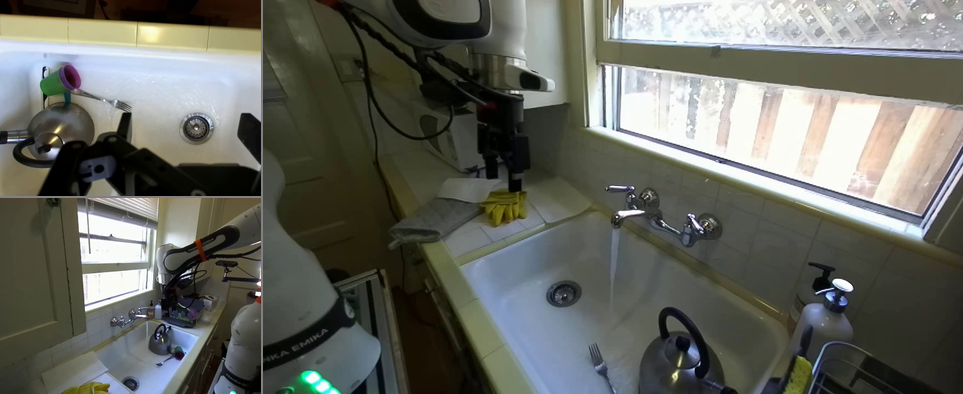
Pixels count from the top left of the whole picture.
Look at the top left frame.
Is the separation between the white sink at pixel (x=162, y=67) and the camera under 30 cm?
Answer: No.
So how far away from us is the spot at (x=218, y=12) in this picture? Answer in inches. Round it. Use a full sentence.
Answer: The range from the camera to the spot at (x=218, y=12) is 51 in.
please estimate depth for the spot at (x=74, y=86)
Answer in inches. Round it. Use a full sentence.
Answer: The range from the camera to the spot at (x=74, y=86) is 25 in.
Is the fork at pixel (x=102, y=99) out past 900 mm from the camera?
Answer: No.
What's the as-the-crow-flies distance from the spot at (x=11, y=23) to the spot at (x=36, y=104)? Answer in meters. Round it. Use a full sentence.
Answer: From the spot at (x=11, y=23) to the spot at (x=36, y=104) it is 0.29 m.
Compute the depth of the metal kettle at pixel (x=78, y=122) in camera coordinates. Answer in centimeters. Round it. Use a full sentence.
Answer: The metal kettle at pixel (x=78, y=122) lies at roughly 62 cm from the camera.
